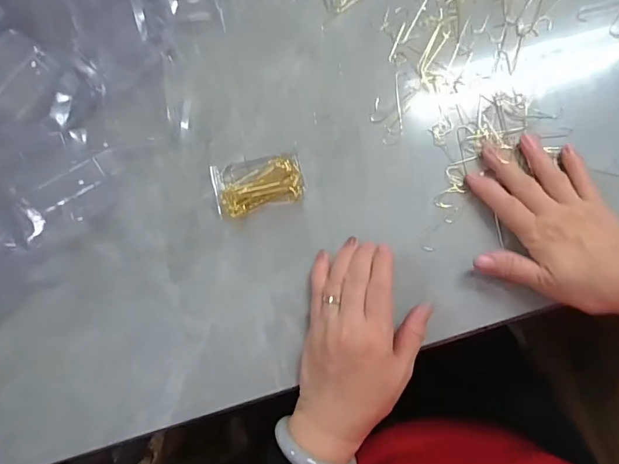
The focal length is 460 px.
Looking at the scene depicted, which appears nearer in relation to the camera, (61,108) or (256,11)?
(61,108)

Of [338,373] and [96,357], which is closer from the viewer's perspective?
[338,373]

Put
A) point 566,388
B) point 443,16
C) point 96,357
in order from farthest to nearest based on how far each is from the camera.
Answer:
point 566,388, point 443,16, point 96,357

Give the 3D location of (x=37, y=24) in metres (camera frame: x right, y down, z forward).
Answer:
(-0.222, -0.169, 0.383)

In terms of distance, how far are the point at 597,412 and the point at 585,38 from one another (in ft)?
1.768

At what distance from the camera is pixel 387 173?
40.9 cm

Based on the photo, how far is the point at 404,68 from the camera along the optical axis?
0.429 meters

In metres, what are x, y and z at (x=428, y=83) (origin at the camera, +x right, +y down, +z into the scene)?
(0.111, -0.139, 0.424)

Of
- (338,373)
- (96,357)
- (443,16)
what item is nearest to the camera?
(338,373)

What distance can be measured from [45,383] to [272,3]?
1.332ft

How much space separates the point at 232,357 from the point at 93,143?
23.1cm

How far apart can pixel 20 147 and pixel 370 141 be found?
305mm

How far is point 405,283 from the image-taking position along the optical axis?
0.390 metres

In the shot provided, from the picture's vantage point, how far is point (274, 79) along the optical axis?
1.436 ft

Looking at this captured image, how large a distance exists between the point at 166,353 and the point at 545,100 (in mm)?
405

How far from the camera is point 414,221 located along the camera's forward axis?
0.400m

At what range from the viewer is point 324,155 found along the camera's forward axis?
1.373 ft

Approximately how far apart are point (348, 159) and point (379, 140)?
33 millimetres

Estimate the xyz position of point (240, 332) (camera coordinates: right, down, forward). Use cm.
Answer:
(-5.8, 8.5, 39.0)

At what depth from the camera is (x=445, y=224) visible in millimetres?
395

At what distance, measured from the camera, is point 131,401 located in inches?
15.40

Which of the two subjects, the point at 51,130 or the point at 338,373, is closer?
the point at 338,373

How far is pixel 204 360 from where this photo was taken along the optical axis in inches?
15.17
